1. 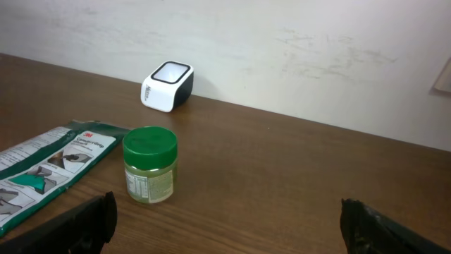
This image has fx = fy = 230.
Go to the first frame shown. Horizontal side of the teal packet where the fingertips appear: right
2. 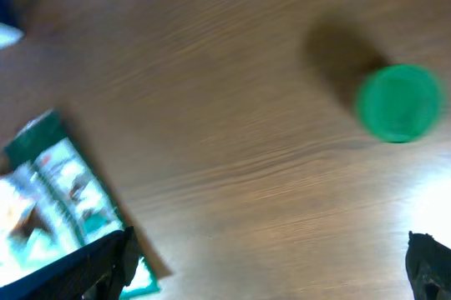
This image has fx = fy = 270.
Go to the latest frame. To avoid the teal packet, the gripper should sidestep right.
